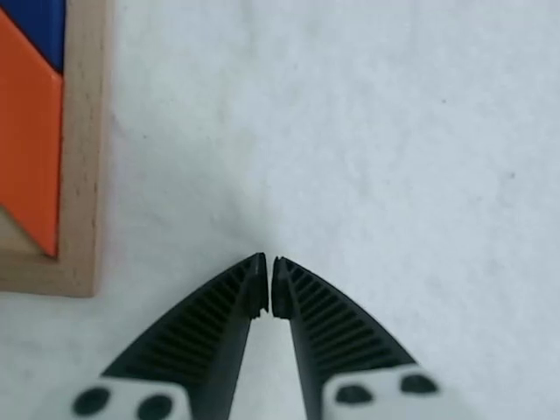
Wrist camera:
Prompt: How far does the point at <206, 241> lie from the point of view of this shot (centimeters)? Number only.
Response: 12.7

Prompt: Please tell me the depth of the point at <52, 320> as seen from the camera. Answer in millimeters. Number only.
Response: 126

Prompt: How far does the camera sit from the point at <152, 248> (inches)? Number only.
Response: 4.9

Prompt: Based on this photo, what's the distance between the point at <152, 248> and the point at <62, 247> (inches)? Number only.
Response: 1.0

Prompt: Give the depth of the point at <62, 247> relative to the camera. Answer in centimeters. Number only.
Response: 11.4

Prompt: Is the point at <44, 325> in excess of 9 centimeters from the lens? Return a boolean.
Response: true

